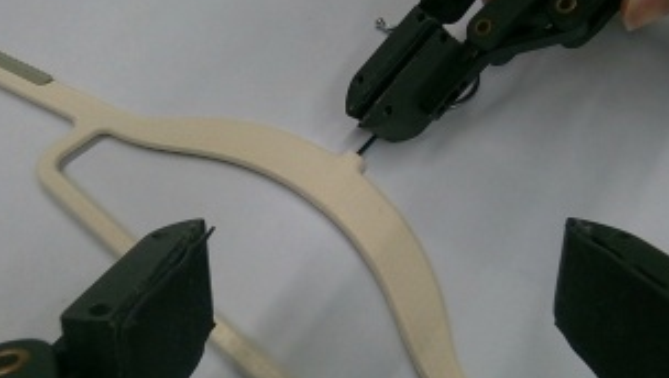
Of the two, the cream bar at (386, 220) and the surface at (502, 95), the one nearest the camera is the cream bar at (386, 220).
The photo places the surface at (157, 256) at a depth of 80 mm.
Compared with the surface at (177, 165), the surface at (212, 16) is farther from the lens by 40 mm.
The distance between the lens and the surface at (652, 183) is 172 mm.
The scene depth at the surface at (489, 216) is 159 mm.
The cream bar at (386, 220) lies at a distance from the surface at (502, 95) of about 77 mm.
